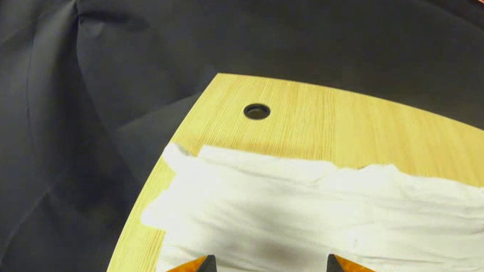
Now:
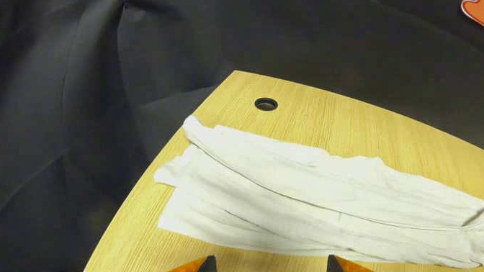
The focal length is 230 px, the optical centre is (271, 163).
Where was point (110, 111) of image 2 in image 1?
[89, 137]
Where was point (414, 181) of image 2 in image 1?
[431, 186]
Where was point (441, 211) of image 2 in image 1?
[462, 217]
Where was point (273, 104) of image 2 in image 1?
[265, 110]
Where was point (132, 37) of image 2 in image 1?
[96, 55]
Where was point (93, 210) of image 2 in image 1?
[94, 239]
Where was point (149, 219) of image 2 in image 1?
[146, 264]
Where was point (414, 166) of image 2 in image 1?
[429, 167]
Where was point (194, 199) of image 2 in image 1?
[190, 241]
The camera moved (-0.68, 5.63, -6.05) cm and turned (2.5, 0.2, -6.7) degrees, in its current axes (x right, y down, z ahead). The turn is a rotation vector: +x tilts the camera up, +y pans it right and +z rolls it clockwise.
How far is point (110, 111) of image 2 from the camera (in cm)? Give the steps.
Same point in image 1: (89, 137)
Lens distortion: too large to triangulate
Depth by eye ≈ 50.5 cm
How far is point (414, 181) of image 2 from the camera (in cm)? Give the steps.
Same point in image 1: (431, 186)
Lens distortion: too large to triangulate
Depth by eye ≈ 41.6 cm
